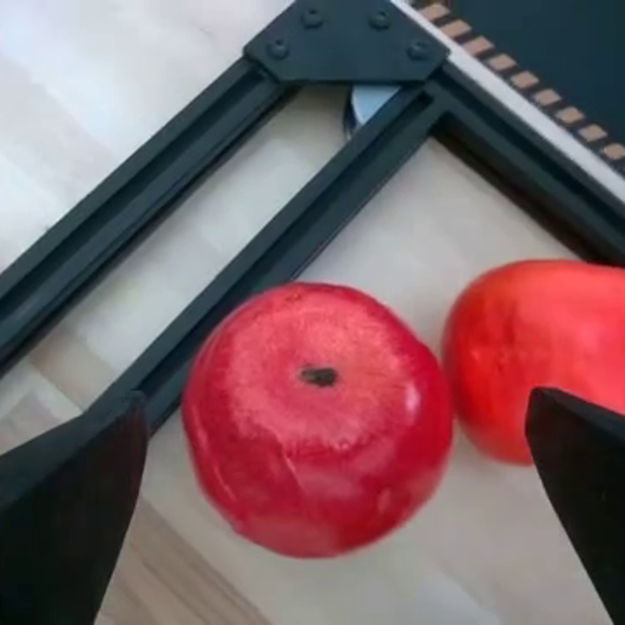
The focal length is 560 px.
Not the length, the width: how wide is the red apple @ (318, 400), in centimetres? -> 7.3cm
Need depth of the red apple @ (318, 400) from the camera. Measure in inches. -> 5.6in
